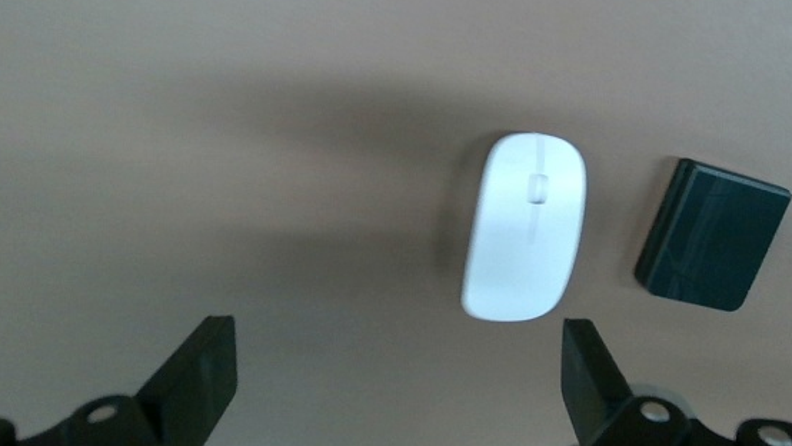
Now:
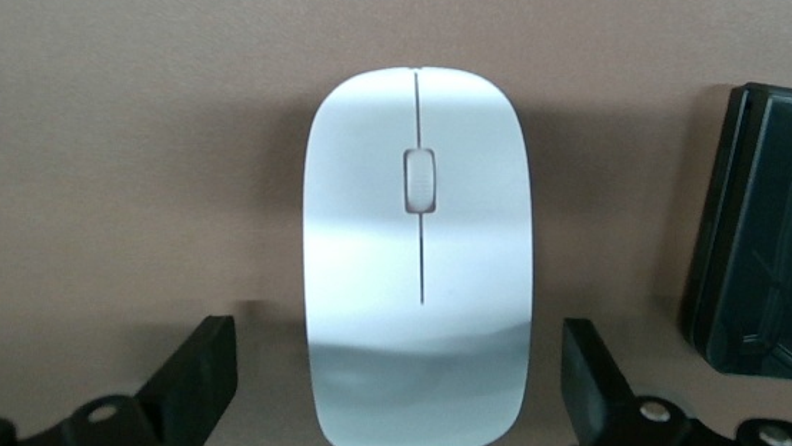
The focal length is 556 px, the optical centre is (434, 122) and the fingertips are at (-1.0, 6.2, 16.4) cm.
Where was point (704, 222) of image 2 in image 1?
[653, 226]
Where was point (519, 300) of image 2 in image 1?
[569, 251]
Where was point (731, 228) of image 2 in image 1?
[663, 235]
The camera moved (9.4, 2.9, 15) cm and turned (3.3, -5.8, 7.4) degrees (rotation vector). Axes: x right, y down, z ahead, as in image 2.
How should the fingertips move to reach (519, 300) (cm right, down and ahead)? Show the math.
Match in image 1: (569, 251)
Lens distortion: small
Corrected for the turn = (569, 251) rotated by (-3.3, 5.8, -7.4) degrees = (651, 267)
Shift in x = 651 - 519 = 132 px
Pixels from centre = 651 - 434 = 217 px
Depth = (focal length · move right - pixels from centre · move ahead) / shift = (556 · 9.4 - 217 · 15) / 132 = (5226.4 - 3255) / 132 = 1971.4 / 132 = 14.9 cm
Right of the camera = (x - centre x) · depth / focal length = (519 - 434) · 14.9 / 556 = 2.3 cm
Down from the camera = (y - centre y) · depth / focal length = (300 - 122) · 14.9 / 556 = 4.8 cm
Offset = (right, down, depth) - fingertips = (2.3, 4.8, 14.9) - (-1.0, 6.2, 16.4) = (3.3, -1.4, -1.5) cm
Between the fingers? maybe
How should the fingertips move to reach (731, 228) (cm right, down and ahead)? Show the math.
Match in image 1: (663, 235)
Lens distortion: small, but there's too little parallax to triangulate reliably
Estimated depth ≈ 15.7 cm
Right of the camera = (x - centre x) · depth / focal length = (731 - 434) · 15.7 / 556 = 8.4 cm
Down from the camera = (y - centre y) · depth / focal length = (228 - 122) · 15.7 / 556 = 3.0 cm
Offset = (right, down, depth) - fingertips = (8.4, 3.0, 15.7) - (-1.0, 6.2, 16.4) = (9.4, -3.2, -0.7) cm
Between the fingers? no
